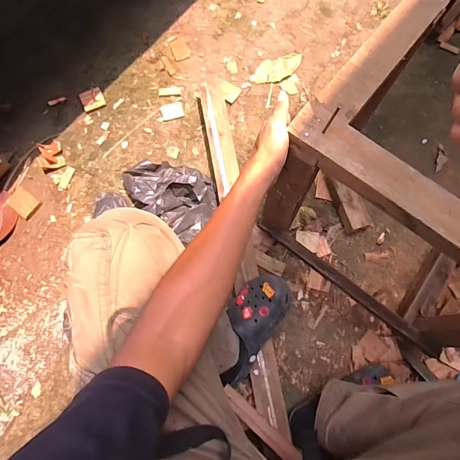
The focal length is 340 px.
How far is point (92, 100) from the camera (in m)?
0.936
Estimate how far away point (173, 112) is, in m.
0.948
